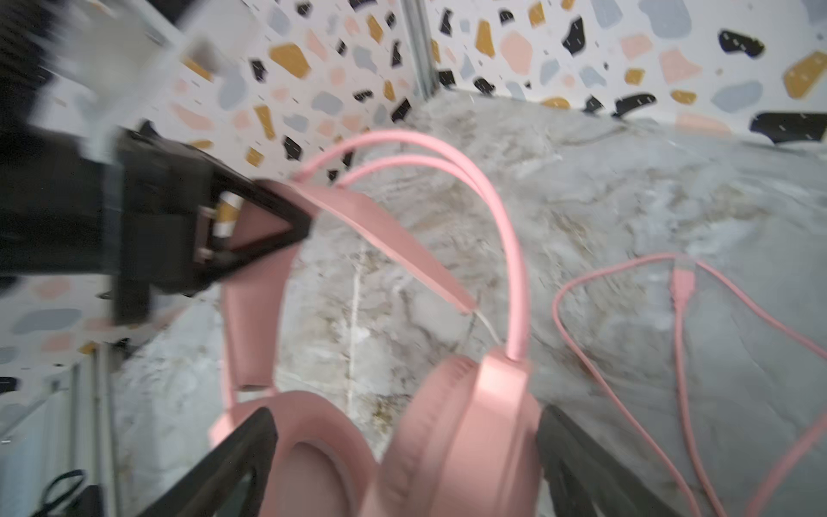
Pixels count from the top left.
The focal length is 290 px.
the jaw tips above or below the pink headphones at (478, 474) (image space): above
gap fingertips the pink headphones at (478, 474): 2.7 cm
